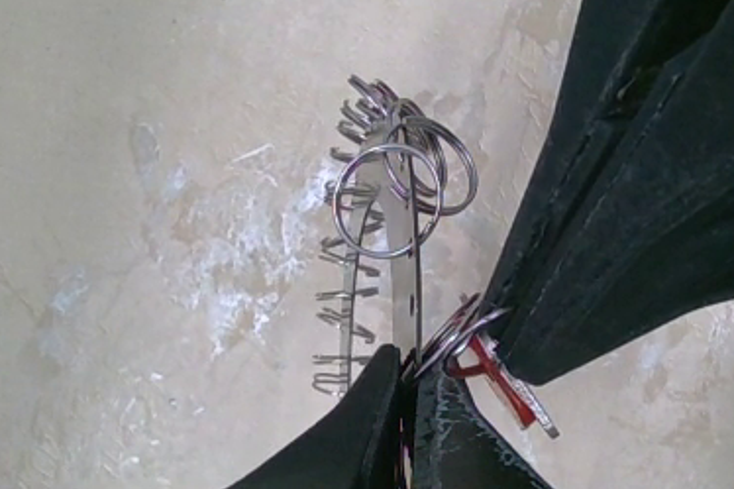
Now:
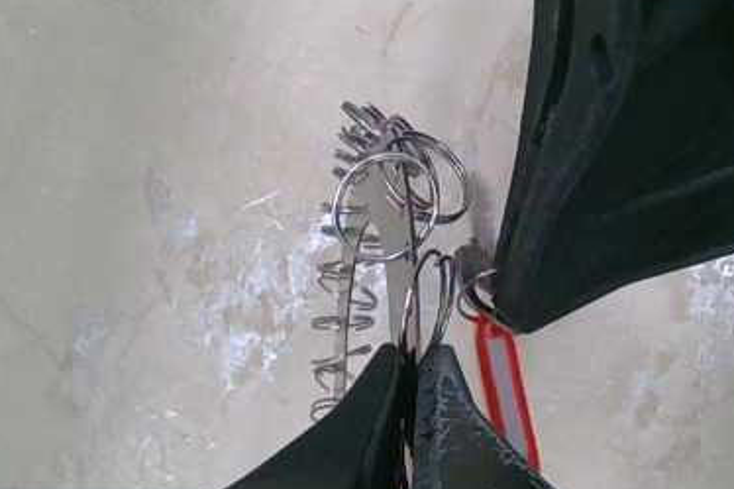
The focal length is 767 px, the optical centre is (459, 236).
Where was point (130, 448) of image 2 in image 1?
[113, 411]
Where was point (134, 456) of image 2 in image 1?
[117, 419]
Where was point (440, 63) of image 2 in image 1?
[448, 10]
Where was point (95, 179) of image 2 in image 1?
[74, 125]
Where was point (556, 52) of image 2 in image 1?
moved
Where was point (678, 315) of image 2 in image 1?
hidden
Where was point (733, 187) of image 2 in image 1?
moved
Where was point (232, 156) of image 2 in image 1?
[222, 104]
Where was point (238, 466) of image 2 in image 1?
[227, 432]
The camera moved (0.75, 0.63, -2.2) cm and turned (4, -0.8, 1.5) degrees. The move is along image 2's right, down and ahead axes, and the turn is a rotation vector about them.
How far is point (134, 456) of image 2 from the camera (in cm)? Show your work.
Same point in image 1: (117, 419)
Lens distortion: small
With the camera's turn undone = (117, 419) rotated by (-4, 0.8, -1.5) degrees = (129, 484)
Shift in y = 484 - 456 = 28 px
Pixels from centre = 484 - 236 = 248 px
Depth = (focal length × move down - pixels from centre × move ahead) / shift = (767 × 0.63 - 248 × (-2.2)) / 28 = (483.21 - (-545.6)) / 28 = 1028.81 / 28 = 36.7 cm
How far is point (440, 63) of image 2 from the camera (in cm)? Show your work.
Same point in image 1: (448, 10)
Lens distortion: small
With the camera's turn undone = (448, 10) rotated by (-4, 0.8, -1.5) degrees = (454, 67)
Shift in x = 454 - 440 = 14 px
Pixels from centre = 454 - 459 = -5 px
Depth = (focal length × move right - pixels from centre × move ahead) / shift = (767 × 0.75 - (-5) × (-2.2)) / 14 = (575.25 - 11) / 14 = 564.25 / 14 = 40.3 cm
